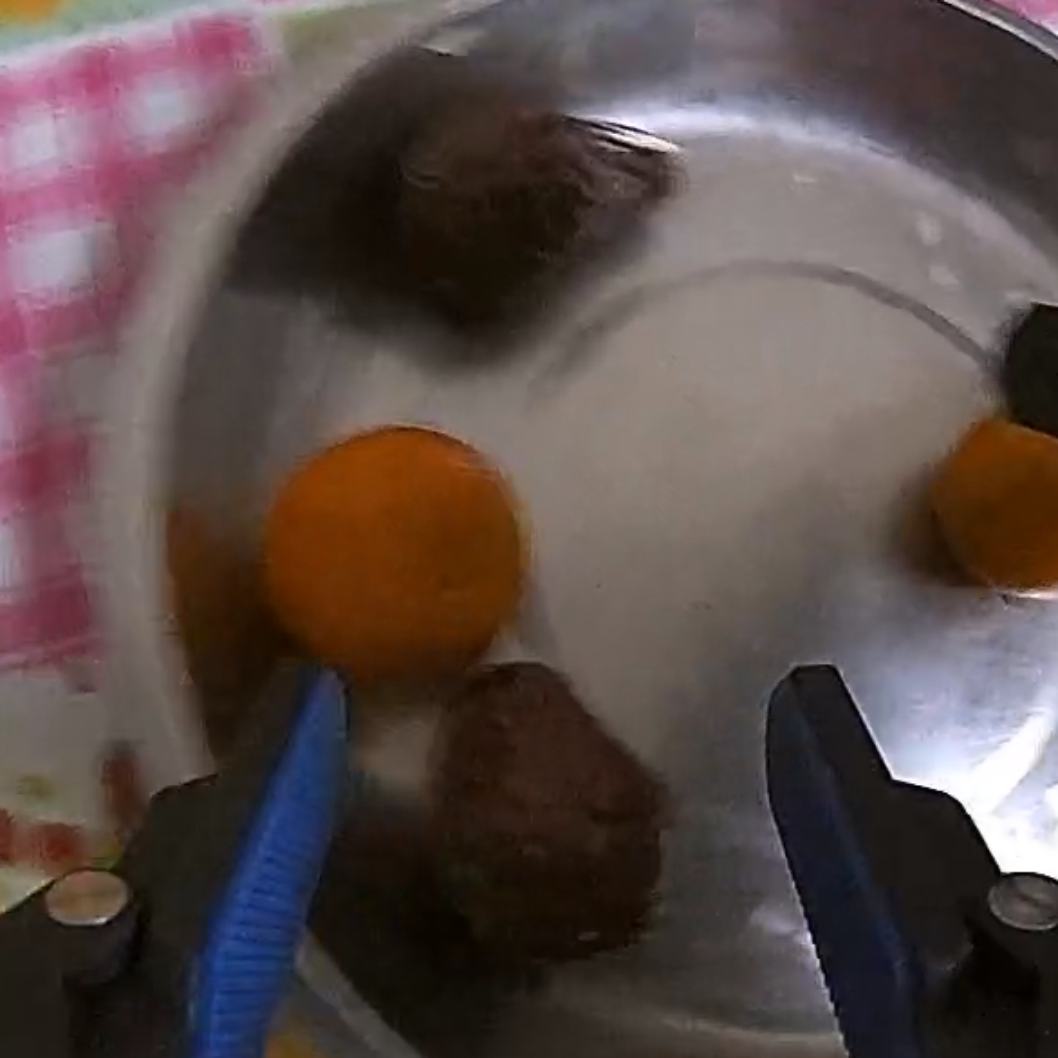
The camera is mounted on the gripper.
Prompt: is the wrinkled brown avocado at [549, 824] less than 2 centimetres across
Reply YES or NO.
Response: NO

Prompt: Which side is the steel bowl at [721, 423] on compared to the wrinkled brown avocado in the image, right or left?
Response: right

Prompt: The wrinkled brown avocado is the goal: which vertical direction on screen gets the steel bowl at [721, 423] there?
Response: down

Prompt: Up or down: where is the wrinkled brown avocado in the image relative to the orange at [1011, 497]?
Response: down

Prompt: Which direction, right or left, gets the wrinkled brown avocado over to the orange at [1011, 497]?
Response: right

